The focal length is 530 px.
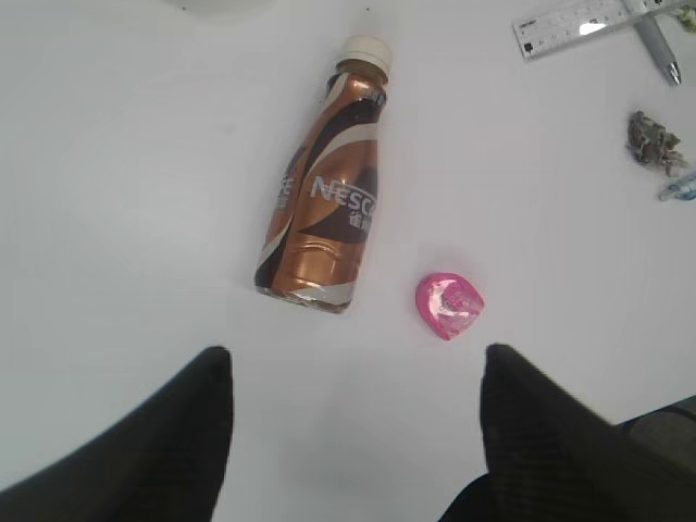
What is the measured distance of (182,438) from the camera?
8.9 cm

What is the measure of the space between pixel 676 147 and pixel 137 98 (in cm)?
36.9

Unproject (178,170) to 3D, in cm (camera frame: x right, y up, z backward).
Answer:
(-10.6, 4.5, -33.4)

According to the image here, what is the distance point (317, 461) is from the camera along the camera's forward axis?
336 mm

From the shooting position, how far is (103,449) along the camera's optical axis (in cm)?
7.8

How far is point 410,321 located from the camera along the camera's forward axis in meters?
0.35

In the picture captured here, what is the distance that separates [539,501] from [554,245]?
30.3 cm

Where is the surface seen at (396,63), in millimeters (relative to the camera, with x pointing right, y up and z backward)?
(32, 120, -360)

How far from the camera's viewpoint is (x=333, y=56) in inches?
13.92

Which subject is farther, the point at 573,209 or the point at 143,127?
the point at 573,209

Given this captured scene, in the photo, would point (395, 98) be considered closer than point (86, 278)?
No

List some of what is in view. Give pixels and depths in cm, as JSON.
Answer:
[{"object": "brown coffee bottle", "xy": [324, 208], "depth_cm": 28.8}]

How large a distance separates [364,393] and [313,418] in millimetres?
36

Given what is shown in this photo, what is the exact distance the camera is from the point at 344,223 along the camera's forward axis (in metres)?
0.29

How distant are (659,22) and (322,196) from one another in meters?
0.29

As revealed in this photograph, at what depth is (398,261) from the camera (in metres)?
0.35

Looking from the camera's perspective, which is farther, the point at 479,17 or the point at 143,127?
the point at 479,17

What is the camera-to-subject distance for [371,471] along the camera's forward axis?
0.34 m
